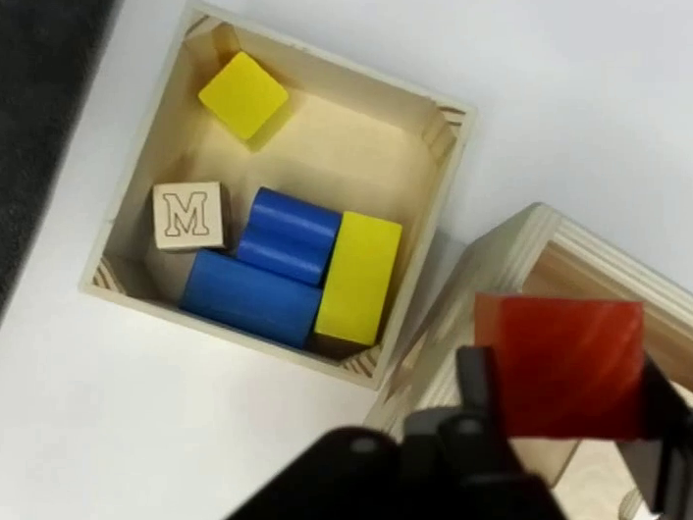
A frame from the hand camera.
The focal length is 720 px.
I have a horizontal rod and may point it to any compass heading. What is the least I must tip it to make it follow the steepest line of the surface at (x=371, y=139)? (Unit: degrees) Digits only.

2

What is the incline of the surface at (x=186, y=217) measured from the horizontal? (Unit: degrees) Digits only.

3

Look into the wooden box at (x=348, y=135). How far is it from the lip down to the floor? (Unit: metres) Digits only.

0.060

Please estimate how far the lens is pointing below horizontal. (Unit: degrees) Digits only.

86

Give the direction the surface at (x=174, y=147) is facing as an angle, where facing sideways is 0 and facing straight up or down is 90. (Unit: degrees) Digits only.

4

